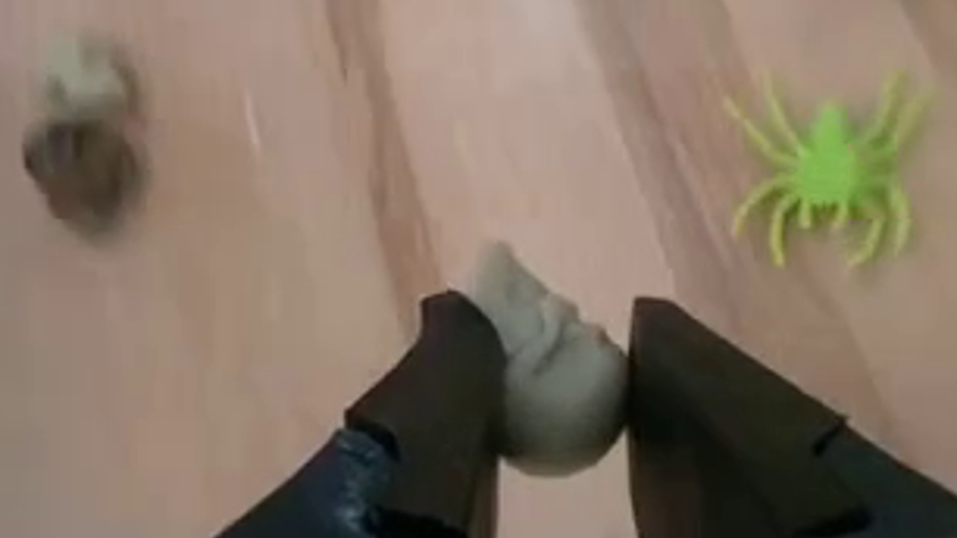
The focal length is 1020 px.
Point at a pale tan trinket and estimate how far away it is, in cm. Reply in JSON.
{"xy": [539, 370], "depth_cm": 9.8}
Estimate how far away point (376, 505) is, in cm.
6.4
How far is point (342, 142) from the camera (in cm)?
19.3
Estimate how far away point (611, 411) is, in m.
0.097
